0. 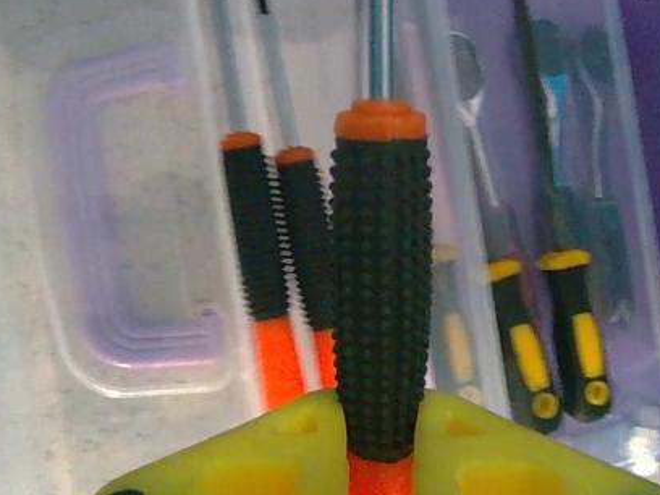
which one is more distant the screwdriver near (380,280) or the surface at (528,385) The surface at (528,385).
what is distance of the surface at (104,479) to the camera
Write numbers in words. Twenty-six centimetres.
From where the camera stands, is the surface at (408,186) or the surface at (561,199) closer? The surface at (408,186).
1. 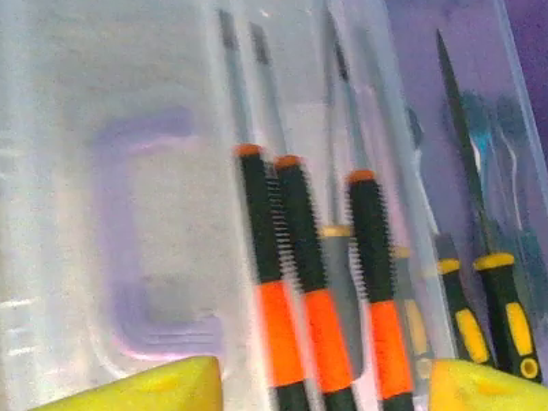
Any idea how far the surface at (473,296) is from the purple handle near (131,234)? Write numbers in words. Seventeen centimetres.
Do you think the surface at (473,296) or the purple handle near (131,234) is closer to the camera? The surface at (473,296).
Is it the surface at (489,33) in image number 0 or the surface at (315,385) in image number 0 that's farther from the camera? The surface at (489,33) in image number 0.
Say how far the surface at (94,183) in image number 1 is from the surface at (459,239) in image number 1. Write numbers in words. Eighteen centimetres.
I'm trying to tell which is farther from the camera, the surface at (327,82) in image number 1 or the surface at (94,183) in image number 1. The surface at (94,183) in image number 1.
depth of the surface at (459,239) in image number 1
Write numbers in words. Twenty-four centimetres.
